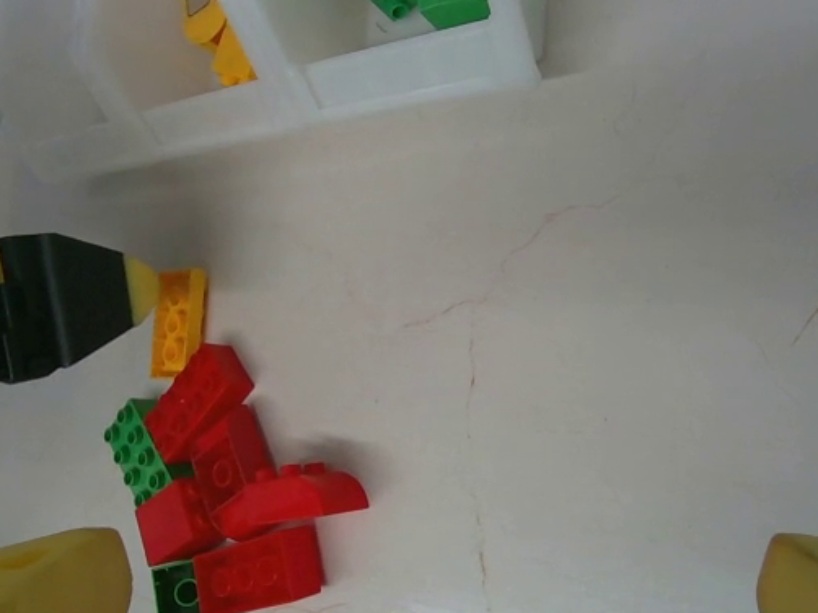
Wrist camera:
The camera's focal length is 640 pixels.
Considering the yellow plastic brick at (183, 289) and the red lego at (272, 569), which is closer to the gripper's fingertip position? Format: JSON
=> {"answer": "red lego"}
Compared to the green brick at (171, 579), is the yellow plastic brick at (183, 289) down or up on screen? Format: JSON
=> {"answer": "up"}
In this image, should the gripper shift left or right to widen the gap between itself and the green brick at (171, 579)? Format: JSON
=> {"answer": "right"}
